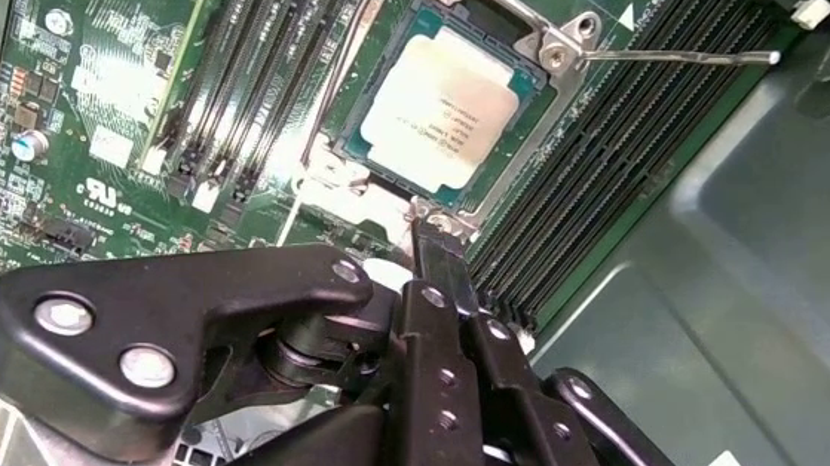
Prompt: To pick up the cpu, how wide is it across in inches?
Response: Just about 1.7 inches.

